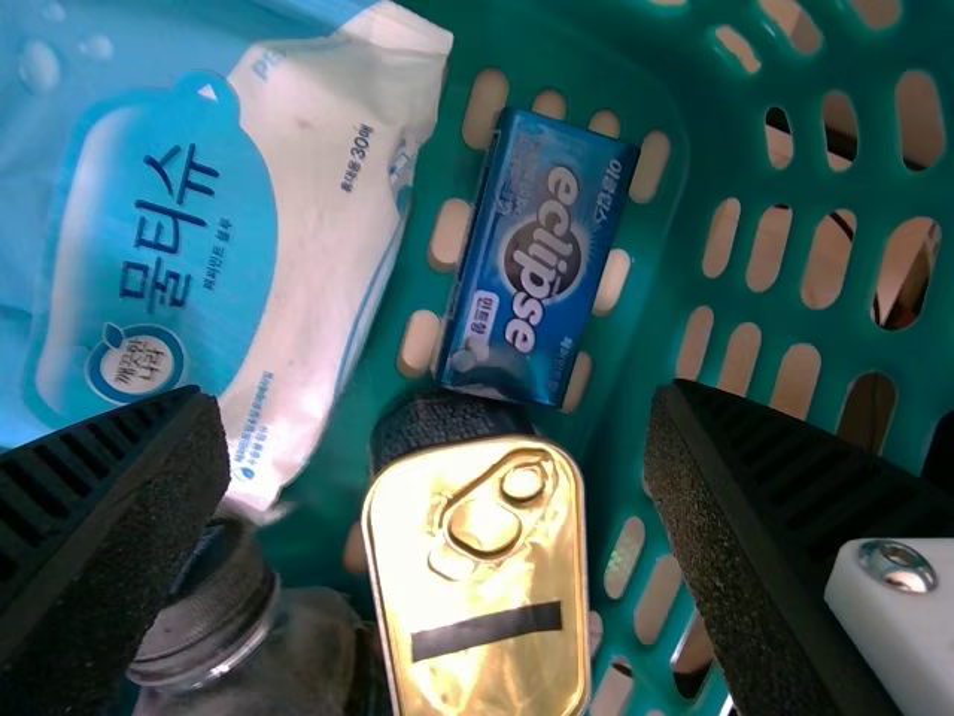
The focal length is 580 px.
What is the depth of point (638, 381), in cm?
18.4
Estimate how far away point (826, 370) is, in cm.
12.4
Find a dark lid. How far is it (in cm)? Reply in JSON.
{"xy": [209, 609], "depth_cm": 13.9}
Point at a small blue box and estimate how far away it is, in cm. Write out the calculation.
Position in the image: (537, 252)
Opposite edges: (490, 395), (570, 127)
Size in the image = √((570 − 490)² + (395 − 127)²) = 280 px
Physical size ≈ 7.5 cm
Depth = focal length × physical size ÷ size in the image = 580 × 7.5 ÷ 280 = 15.5 cm
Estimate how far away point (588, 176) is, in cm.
15.5
